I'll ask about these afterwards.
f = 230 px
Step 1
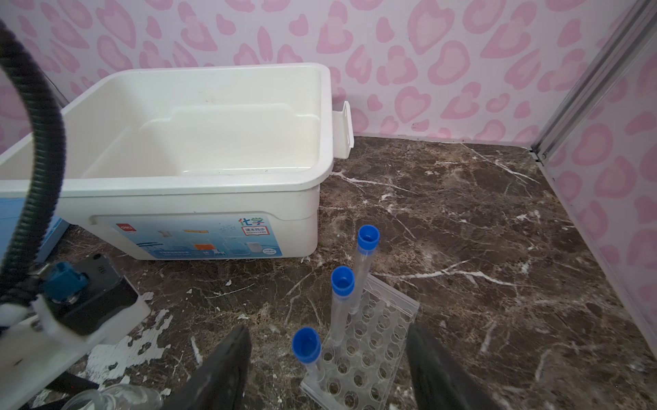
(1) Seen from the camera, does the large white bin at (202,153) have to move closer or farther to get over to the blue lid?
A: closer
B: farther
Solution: A
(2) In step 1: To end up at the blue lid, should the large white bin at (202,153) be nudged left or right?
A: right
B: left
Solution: A
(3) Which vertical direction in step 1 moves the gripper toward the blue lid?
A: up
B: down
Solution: B
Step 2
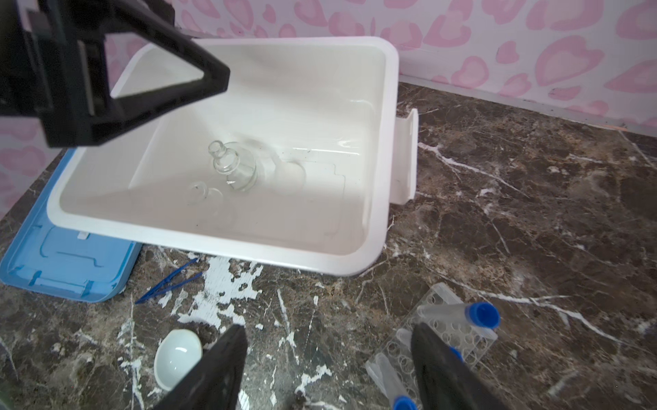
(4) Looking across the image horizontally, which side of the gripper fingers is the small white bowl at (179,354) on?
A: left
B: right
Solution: A
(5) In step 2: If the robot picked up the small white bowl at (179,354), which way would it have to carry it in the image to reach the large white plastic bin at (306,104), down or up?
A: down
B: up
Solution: B
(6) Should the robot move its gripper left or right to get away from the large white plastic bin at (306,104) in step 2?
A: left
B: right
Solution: B
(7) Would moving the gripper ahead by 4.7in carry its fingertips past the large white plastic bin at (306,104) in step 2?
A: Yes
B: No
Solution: B
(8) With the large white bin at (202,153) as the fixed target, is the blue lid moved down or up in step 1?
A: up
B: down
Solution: A
